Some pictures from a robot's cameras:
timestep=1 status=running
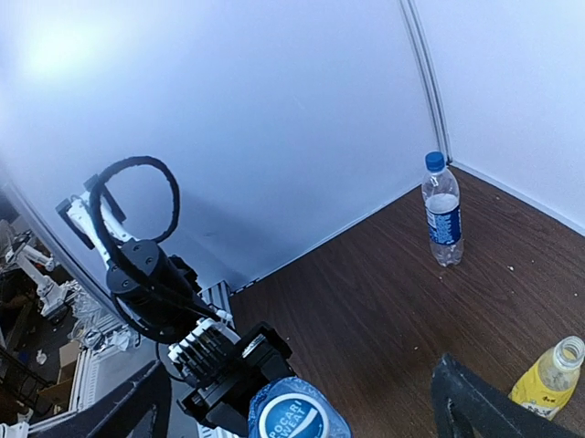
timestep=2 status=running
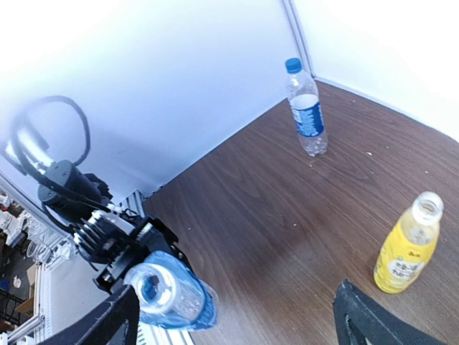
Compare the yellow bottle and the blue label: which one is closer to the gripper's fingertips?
the yellow bottle
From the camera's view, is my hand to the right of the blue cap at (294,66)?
no
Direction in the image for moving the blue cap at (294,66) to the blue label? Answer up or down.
down
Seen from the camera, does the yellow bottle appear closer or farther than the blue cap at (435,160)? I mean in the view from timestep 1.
closer
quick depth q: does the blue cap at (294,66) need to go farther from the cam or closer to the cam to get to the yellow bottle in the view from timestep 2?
closer
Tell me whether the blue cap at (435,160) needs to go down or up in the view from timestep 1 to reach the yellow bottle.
down
